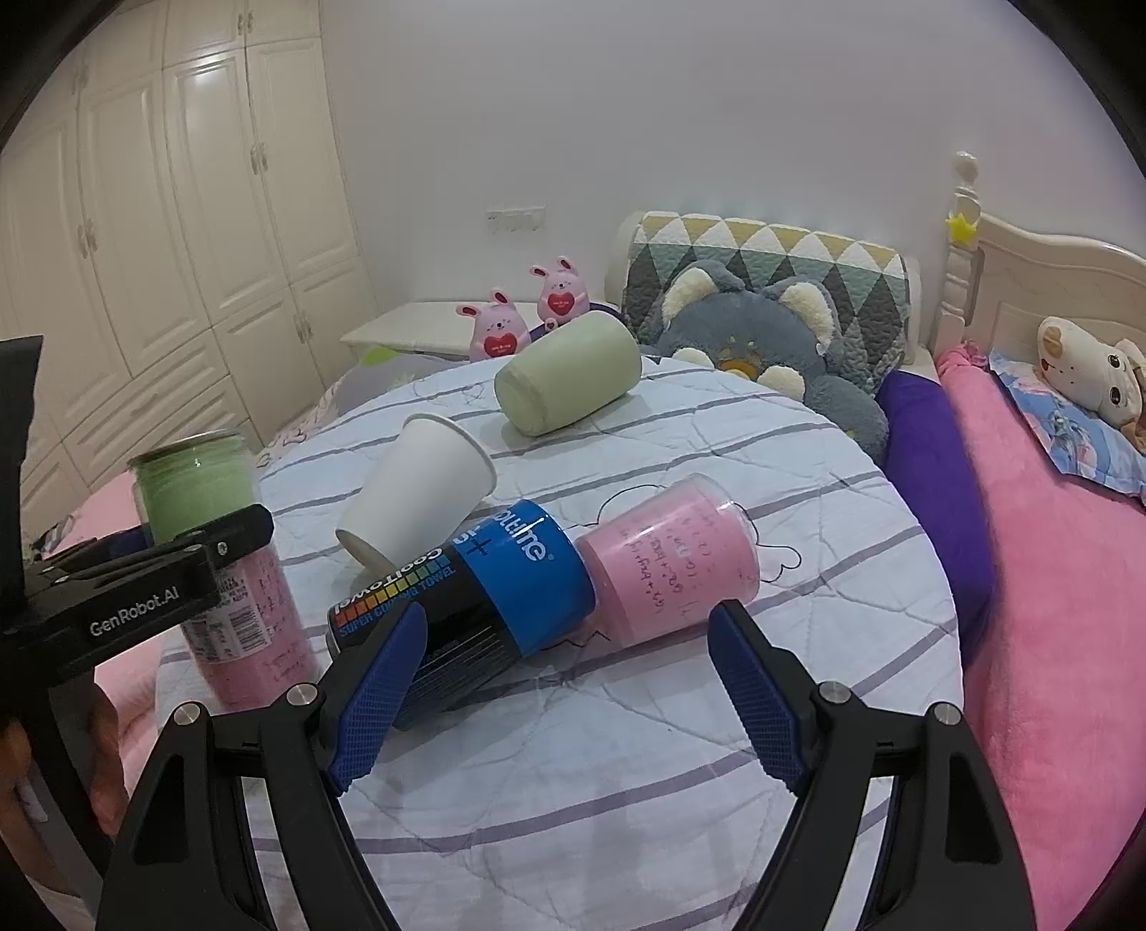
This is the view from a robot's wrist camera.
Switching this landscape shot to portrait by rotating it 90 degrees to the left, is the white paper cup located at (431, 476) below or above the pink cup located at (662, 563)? Below.
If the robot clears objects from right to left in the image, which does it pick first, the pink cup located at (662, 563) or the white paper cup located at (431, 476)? The pink cup.
